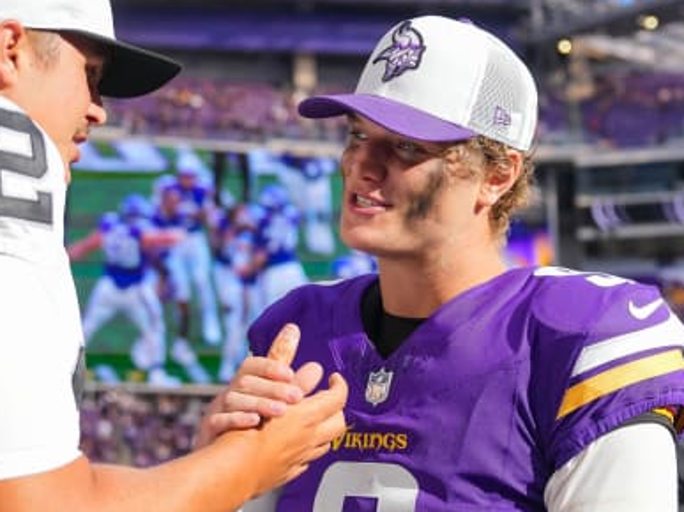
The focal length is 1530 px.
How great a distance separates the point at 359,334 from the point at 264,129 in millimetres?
31981

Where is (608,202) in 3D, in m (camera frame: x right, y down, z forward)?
(6.46, -1.30, 37.87)

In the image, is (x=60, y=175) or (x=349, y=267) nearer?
(x=60, y=175)

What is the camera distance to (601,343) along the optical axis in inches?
96.4

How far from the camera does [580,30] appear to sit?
1542 inches

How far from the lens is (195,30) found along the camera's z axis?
39.4 meters

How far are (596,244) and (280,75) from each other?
928cm

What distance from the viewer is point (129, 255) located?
3093 cm

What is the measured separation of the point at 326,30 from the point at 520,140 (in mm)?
37854

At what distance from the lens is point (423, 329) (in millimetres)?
2630

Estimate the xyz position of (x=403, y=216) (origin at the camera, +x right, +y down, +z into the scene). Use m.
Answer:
(0.11, -0.07, 2.65)

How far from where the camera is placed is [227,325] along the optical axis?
3121 centimetres

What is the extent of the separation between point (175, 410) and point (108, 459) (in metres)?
3.92

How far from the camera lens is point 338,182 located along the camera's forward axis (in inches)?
1296

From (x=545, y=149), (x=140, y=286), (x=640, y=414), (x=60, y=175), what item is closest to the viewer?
(x=60, y=175)

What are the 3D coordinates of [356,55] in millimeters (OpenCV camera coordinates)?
(359, -5231, 40276)

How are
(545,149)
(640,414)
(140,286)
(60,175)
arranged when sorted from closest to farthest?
(60,175)
(640,414)
(140,286)
(545,149)

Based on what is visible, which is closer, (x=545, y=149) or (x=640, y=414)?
(x=640, y=414)

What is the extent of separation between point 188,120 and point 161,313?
5712 mm

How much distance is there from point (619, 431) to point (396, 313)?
1.72ft

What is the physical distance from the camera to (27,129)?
1.87 meters

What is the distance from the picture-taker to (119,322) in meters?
30.7
